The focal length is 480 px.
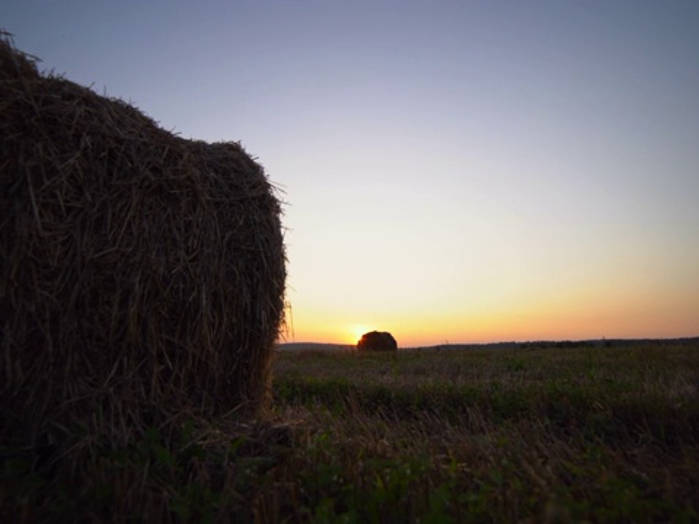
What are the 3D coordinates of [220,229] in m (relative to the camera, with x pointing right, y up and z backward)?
(-1.08, 0.27, -4.00)

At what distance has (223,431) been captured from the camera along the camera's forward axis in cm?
340

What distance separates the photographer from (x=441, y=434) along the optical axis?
422 centimetres

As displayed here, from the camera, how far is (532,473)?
2.69 m

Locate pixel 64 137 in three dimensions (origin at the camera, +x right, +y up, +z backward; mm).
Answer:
(-1892, 827, -3169)

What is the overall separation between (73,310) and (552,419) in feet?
14.5

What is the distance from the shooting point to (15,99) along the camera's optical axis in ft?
9.62

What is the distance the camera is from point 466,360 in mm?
11539

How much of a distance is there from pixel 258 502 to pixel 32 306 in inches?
69.1

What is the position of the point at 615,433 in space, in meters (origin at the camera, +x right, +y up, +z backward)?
(2.39, -1.54, -4.40)

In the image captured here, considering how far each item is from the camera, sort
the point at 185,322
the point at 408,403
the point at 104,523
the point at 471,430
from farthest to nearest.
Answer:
the point at 408,403
the point at 471,430
the point at 185,322
the point at 104,523

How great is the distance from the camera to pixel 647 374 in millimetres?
6679

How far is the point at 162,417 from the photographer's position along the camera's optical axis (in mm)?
3301

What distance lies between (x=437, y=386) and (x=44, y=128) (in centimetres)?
505

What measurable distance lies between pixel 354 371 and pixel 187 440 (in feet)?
22.3

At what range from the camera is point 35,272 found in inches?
113

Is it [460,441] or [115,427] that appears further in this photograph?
[460,441]

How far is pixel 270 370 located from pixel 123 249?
1.80m

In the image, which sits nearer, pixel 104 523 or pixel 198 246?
pixel 104 523

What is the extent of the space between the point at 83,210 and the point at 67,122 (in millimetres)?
594

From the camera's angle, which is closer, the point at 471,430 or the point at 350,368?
the point at 471,430

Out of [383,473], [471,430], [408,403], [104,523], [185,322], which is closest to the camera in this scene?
[104,523]

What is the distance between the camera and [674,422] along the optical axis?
164 inches
